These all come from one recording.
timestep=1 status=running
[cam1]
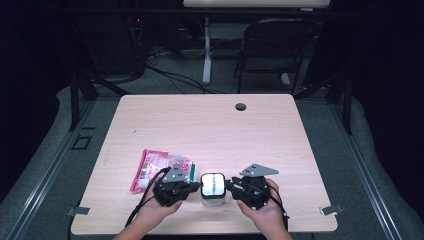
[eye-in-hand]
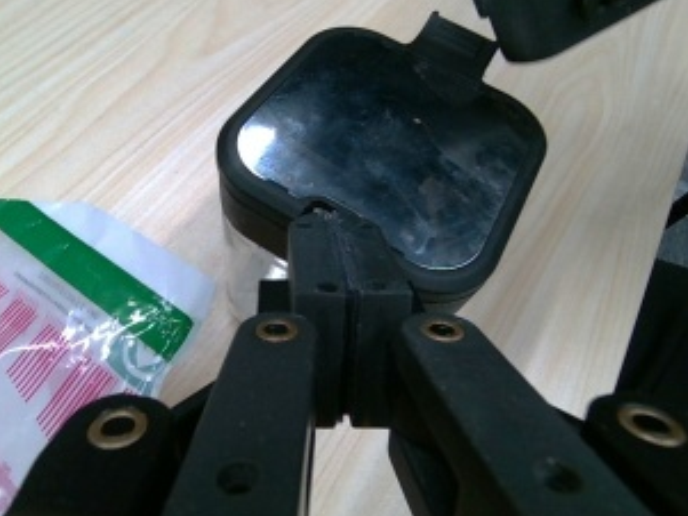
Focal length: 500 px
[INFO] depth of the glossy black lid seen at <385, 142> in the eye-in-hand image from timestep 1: 13 centimeters
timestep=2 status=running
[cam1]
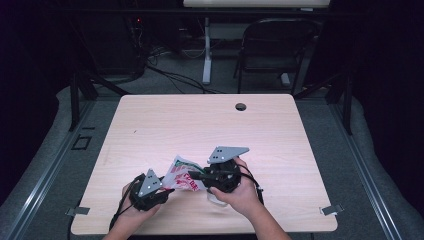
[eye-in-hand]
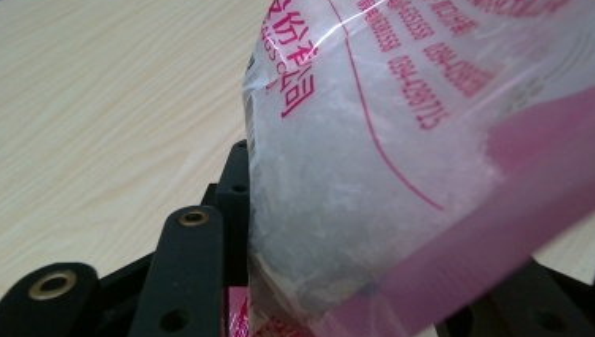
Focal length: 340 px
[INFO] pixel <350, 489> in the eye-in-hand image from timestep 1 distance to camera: 17 centimeters
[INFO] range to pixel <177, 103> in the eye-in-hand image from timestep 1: 24 centimeters
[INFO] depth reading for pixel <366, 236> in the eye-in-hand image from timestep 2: 6 centimeters
